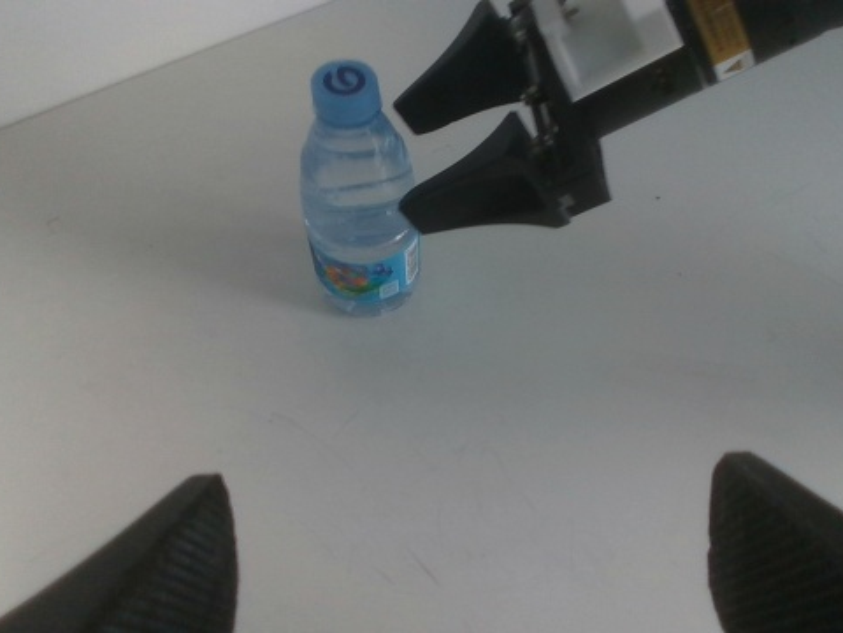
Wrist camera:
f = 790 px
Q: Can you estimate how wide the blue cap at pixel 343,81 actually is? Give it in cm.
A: 3.1 centimetres
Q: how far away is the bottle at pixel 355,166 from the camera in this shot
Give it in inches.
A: 15.8 inches
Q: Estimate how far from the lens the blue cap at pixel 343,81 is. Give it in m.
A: 0.376 metres
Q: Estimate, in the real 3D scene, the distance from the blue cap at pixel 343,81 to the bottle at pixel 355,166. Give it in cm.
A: 4.3 centimetres
